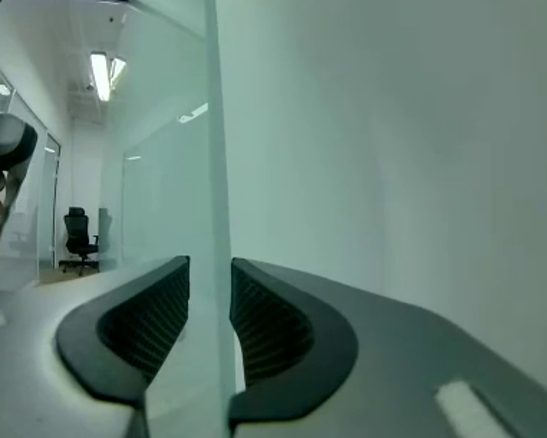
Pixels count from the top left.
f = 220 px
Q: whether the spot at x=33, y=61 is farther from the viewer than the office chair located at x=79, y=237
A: Nope
